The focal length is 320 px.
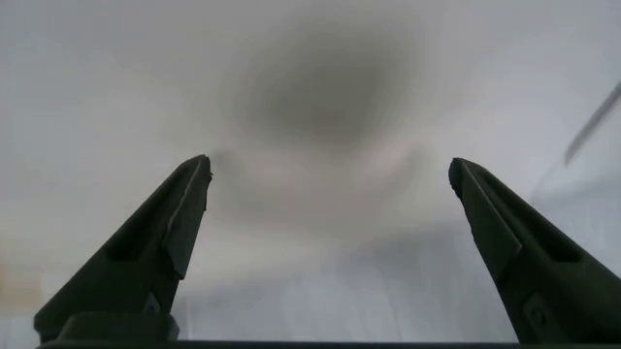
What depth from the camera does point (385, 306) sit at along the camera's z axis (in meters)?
0.61

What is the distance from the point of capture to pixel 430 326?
56.7cm

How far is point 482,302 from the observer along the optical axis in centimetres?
53.6

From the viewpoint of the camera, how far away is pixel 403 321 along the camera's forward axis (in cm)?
59.0

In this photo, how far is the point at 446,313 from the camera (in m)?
0.56

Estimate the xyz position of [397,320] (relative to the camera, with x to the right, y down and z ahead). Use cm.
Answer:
(16.2, 27.8, 59.5)

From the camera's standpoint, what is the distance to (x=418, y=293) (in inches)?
23.12

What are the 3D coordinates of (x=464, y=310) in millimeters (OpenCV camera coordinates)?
(264, 239, 547)

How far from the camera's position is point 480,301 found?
53.8cm

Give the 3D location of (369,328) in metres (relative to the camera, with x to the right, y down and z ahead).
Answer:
(0.113, 0.304, 0.618)

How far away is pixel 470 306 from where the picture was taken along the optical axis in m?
0.54

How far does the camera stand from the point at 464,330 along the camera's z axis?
21.21 inches

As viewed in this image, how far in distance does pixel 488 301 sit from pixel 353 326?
250 mm
